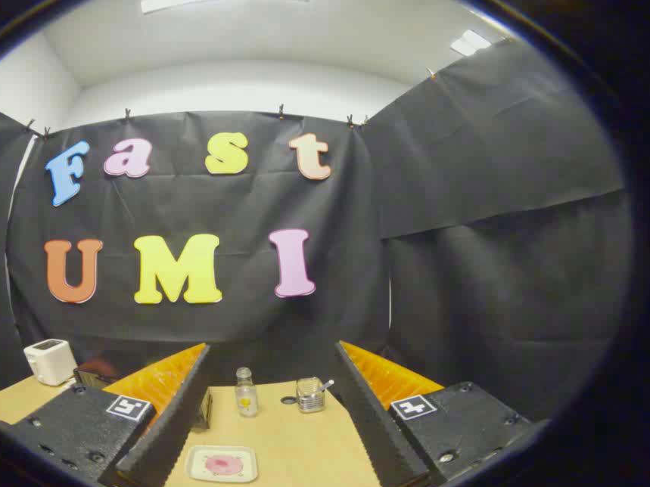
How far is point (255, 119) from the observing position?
3.496 feet

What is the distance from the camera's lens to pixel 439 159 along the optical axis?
877mm

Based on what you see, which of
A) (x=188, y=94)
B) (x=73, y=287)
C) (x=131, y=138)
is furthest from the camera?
(x=188, y=94)

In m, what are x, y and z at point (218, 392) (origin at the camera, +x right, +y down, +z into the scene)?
(-0.330, 0.580, 0.624)

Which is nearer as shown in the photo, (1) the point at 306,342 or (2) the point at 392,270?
(1) the point at 306,342

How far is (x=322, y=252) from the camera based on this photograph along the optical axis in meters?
1.05

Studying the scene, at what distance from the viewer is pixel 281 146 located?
3.607ft

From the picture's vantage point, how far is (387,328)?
1102 mm

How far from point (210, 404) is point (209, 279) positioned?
0.53 m

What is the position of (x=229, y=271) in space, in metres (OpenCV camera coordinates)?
(-0.365, 0.125, 0.881)

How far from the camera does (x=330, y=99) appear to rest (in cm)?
132.7

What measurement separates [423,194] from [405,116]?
45.7 centimetres

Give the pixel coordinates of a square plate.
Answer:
(222, 464)

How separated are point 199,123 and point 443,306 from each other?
1.41 meters

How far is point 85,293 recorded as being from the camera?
577 millimetres

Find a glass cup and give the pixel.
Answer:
(310, 395)

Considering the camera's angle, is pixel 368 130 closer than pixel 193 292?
No

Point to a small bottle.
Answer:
(245,392)

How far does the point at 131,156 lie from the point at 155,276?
0.63 m

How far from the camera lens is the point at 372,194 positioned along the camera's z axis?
1.22 meters
